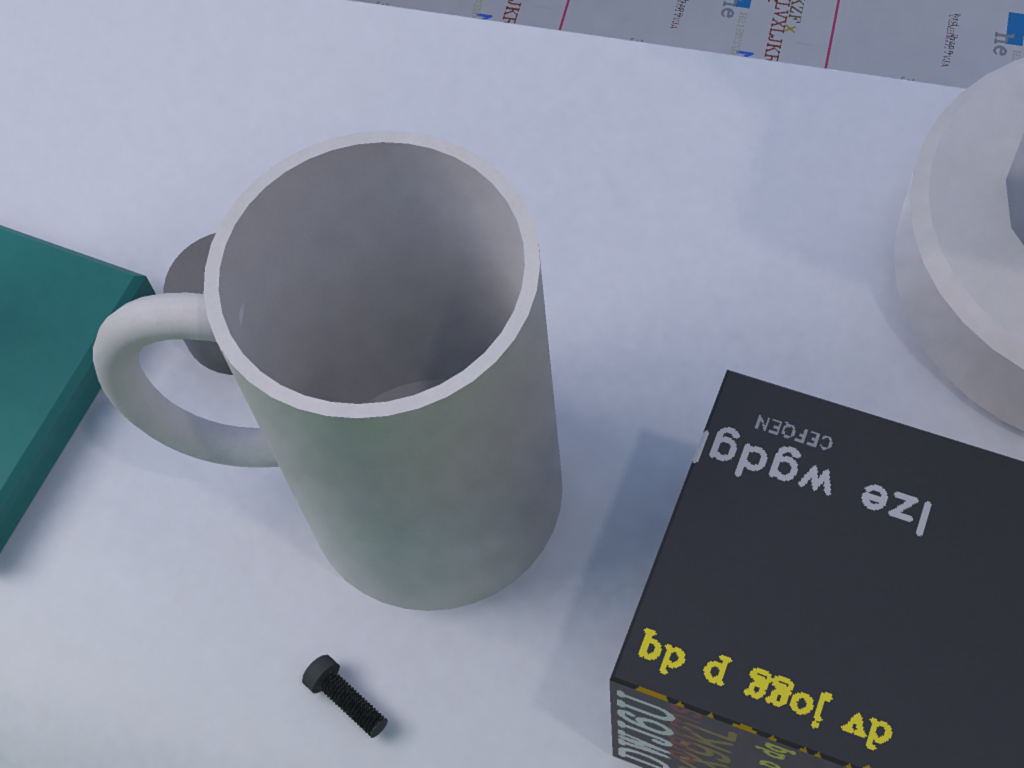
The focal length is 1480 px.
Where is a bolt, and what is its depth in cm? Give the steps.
Location: (343, 694)
Edges: (311, 664), (379, 732)
Size in pixels = sqrt((379 - 311)^2 + (732 - 664)^2) = 96 px
Physical size: about 2.4 cm
Depth = focal length * physical size / size in pixels = 1480 * 2.4 / 96 = 37.0 cm
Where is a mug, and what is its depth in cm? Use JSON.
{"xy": [375, 320], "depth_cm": 36.8}
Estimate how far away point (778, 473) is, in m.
0.315
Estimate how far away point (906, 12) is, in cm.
142.2
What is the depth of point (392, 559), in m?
0.344
